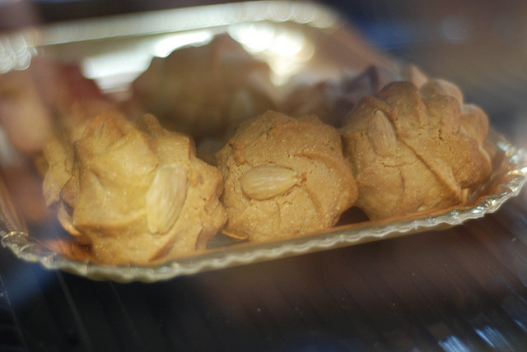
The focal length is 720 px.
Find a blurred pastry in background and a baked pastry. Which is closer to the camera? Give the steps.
Blurred pastry in background: pixel (204, 89), depth ≈ 27.8 cm
Baked pastry: pixel (132, 190), depth ≈ 22.9 cm
Depths: 22.9 < 27.8
Closer: baked pastry
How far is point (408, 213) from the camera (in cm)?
24.8
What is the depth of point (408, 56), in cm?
38.8
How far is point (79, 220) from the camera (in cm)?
22.8
